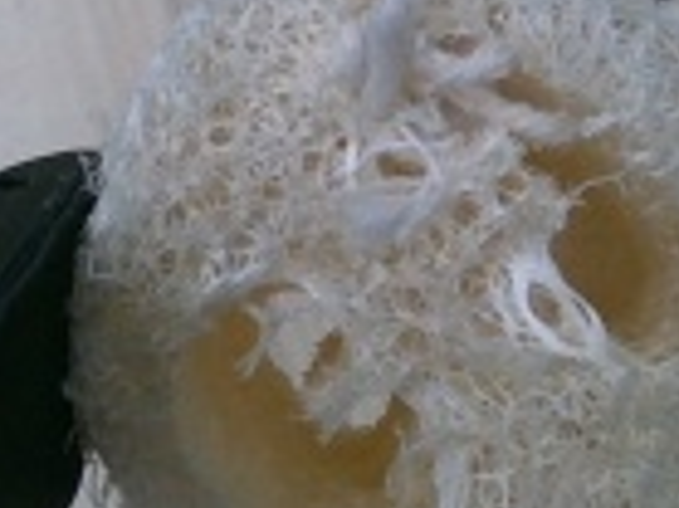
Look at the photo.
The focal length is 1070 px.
- What distance separates the spot at pixel column 583, row 227 from the camera?
- 3.1 in
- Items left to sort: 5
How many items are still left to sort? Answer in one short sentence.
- There are 5 items left to sort.
- In three-dimensional space, how far apart are the spot at pixel column 583, row 227 and the loofah @ column 442, row 310?
- 0.5 in
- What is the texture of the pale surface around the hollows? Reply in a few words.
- rough, fibrous and net-like
- If I'm looking through this camera, how far away is the loofah @ column 442, row 310?
- 2.9 in
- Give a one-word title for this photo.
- Loofah
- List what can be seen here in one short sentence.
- There is a pale, fibrous loofah, a dark object at the left edge and a light surface behind them.
